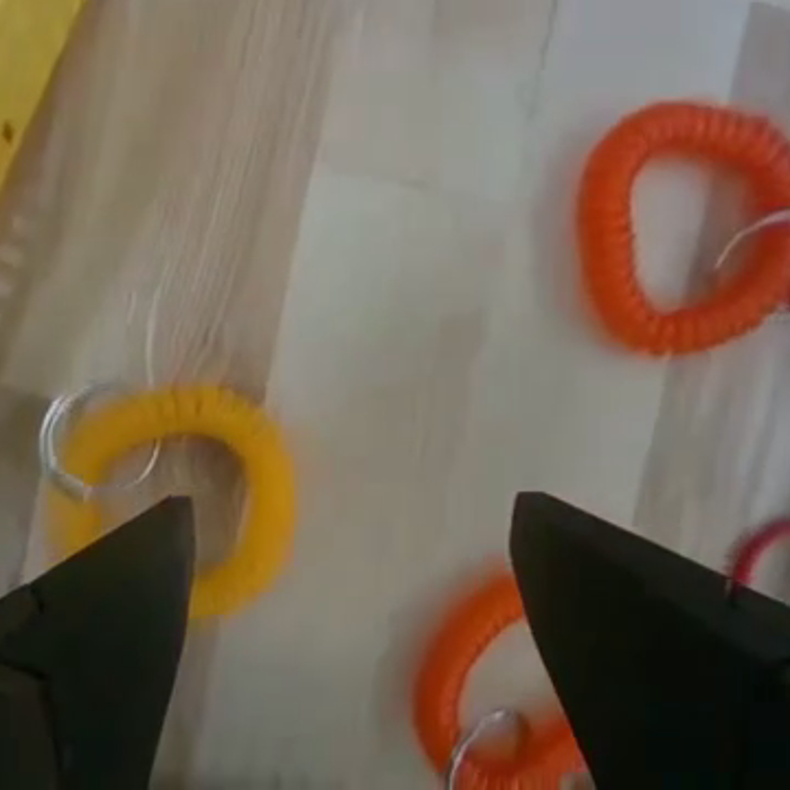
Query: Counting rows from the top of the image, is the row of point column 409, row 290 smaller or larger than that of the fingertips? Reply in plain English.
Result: The row number is smaller for point column 409, row 290.
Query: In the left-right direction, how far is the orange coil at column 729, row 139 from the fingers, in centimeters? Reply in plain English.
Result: The lateral move that lines the hand up with the orange coil at column 729, row 139 is 8.3 cm to the right.
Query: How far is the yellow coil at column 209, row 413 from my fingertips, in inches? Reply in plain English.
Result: Distance from the claw tips to the yellow coil at column 209, row 413 is estimated at 2.0 in.
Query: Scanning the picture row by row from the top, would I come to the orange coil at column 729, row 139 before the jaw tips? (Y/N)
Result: Y.
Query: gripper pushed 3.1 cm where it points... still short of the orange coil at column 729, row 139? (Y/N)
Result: Y.
